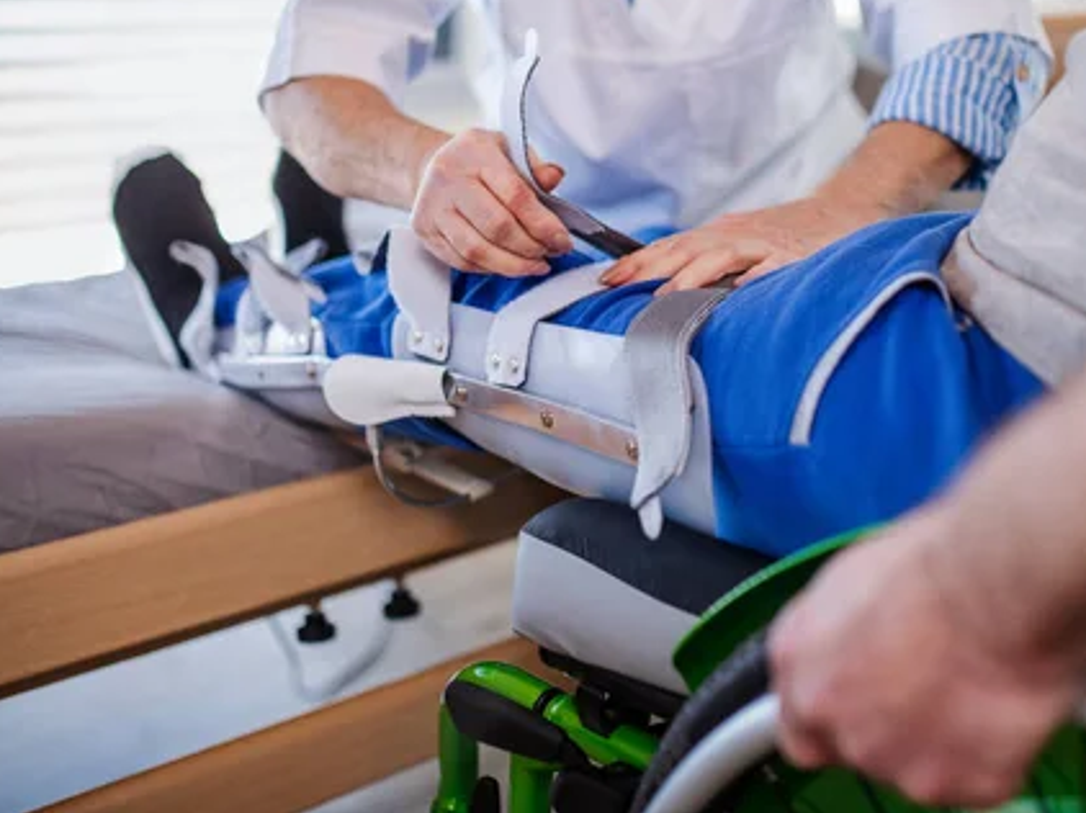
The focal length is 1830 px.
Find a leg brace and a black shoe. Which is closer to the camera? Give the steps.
Leg brace: pixel (490, 376), depth ≈ 150.5 cm
Black shoe: pixel (155, 232), depth ≈ 204.1 cm
Comparison: 150.5 < 204.1
Closer: leg brace
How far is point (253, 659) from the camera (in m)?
2.600
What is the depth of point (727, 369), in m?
1.288
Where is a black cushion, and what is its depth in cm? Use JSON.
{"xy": [644, 559], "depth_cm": 133.0}
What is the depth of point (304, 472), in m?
1.848
